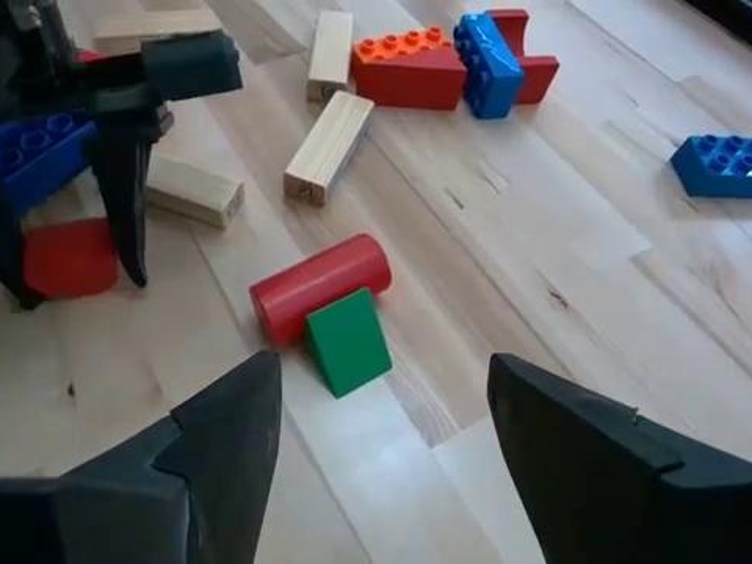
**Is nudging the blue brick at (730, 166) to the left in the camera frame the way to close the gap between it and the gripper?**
Yes

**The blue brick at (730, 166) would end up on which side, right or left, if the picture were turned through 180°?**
Left

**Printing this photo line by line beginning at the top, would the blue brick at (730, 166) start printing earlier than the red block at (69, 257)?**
Yes

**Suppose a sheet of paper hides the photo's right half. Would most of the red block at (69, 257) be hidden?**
No

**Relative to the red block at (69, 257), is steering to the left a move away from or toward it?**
Toward

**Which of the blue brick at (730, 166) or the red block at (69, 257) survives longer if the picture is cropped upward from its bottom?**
The blue brick

